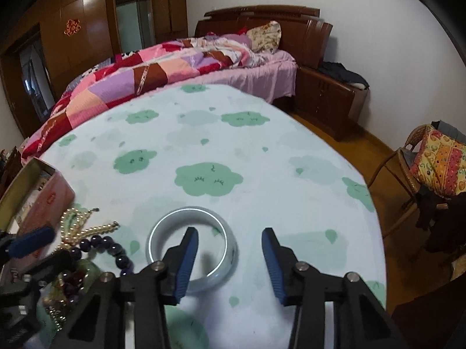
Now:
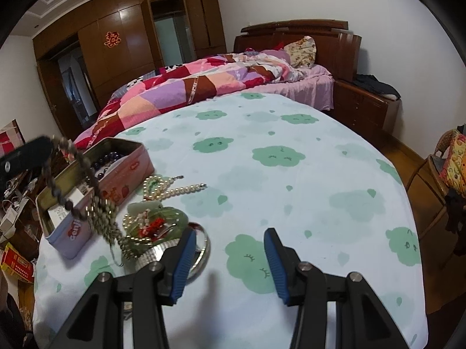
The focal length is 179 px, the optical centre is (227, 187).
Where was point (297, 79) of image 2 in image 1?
[257, 64]
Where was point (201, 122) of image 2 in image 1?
[129, 127]
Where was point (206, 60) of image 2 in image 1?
[161, 46]
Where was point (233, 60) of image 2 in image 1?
[191, 45]
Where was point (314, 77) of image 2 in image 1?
[276, 62]
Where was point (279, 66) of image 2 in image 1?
[239, 51]
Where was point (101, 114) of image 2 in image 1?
[53, 110]
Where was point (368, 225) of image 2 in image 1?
hidden
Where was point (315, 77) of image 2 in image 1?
[277, 63]
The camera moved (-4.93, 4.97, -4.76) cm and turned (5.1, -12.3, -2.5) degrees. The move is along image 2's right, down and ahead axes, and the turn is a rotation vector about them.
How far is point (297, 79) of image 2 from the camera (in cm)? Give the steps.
In image 1: (257, 64)
Lens distortion: too large to triangulate
Depth by eye ~ 107.4 cm
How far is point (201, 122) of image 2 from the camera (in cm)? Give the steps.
In image 1: (129, 127)
Lens distortion: too large to triangulate
Depth by eye ~ 34.4 cm
